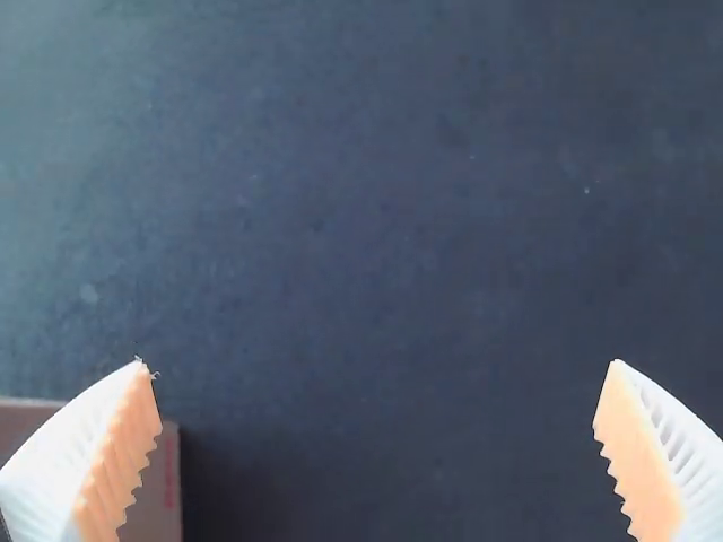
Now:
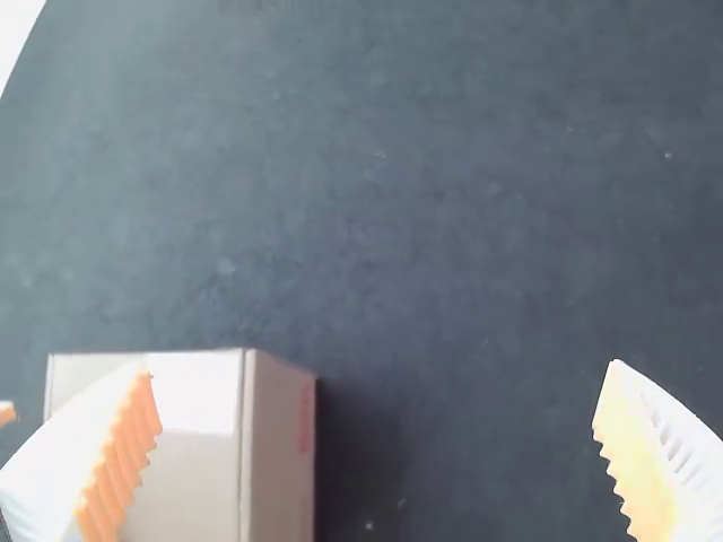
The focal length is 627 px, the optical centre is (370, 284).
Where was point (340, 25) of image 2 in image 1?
[223, 31]
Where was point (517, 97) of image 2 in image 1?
[411, 117]
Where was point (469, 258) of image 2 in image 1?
[349, 296]
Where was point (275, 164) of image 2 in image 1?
[141, 183]
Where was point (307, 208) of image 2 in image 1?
[173, 233]
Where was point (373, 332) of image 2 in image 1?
[241, 376]
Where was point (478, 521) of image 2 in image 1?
out of view
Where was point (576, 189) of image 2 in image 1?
[474, 221]
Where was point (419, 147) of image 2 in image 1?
[298, 169]
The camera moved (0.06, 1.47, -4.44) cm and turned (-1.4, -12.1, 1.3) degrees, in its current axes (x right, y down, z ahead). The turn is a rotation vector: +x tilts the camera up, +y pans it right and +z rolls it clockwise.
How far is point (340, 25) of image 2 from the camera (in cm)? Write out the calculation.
Match in image 1: (223, 31)
Lens distortion: too large to triangulate
Estimated depth ≈ 52.4 cm
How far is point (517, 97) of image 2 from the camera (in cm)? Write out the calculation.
Match in image 1: (411, 117)
Lens distortion: too large to triangulate
Estimated depth ≈ 44.0 cm
